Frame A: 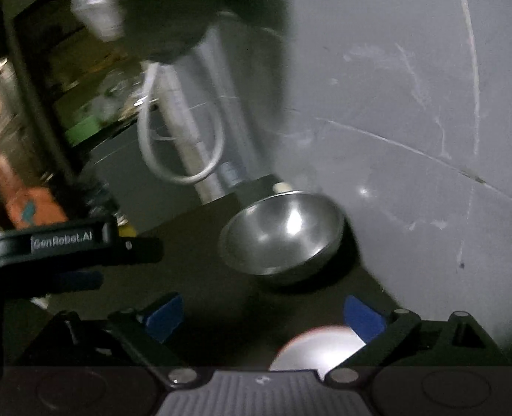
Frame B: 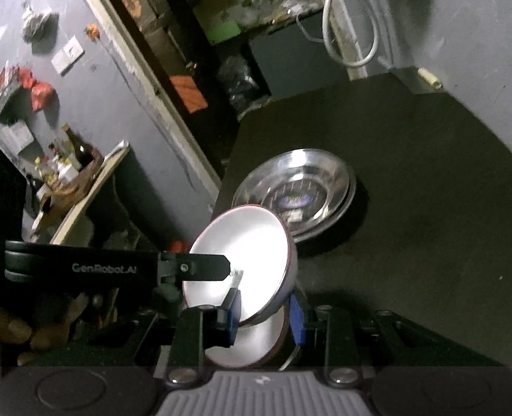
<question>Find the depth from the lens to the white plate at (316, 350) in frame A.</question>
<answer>Roughly 16.0 cm</answer>
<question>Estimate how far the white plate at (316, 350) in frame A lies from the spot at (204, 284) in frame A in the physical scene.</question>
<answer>Roughly 17.5 cm</answer>
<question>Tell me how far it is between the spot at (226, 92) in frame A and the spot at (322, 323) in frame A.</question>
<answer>Roughly 46.9 cm</answer>
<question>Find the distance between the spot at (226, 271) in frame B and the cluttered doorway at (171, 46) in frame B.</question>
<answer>Roughly 175.6 cm</answer>
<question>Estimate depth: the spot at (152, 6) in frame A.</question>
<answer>Roughly 19.7 cm</answer>
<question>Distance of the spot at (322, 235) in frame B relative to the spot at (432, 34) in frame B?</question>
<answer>Roughly 47.9 cm</answer>
